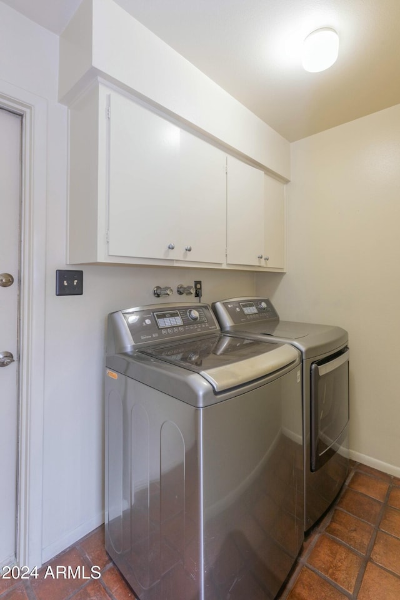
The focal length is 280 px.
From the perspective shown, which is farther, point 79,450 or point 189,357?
point 79,450

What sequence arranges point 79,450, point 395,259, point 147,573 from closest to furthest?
point 147,573, point 79,450, point 395,259

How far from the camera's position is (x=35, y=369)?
1270mm

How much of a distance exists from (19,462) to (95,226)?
1.12 meters

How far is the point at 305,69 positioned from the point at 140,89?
0.85 m

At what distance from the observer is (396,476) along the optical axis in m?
1.89

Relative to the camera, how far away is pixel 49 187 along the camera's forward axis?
4.30 ft

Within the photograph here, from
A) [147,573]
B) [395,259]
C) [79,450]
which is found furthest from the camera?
[395,259]

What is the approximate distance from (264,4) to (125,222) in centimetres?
109

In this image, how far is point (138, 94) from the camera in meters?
1.26

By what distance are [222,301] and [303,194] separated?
116cm

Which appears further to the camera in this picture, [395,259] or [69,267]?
[395,259]

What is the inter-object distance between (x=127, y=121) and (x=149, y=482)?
149 cm

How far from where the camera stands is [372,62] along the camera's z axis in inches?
59.0

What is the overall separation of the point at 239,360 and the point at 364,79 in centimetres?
179

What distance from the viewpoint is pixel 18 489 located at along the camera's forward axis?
4.22 ft

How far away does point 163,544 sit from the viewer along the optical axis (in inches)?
39.7

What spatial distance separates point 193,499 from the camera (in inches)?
34.4

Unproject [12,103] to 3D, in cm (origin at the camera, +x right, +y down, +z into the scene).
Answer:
(-81, -85, 122)

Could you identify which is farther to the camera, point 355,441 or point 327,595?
point 355,441

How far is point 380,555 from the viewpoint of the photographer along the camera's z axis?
134cm

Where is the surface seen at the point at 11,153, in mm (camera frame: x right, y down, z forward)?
(-841, -654, 1260)

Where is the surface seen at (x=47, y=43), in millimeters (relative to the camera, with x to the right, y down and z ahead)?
(-704, -1187, 1306)
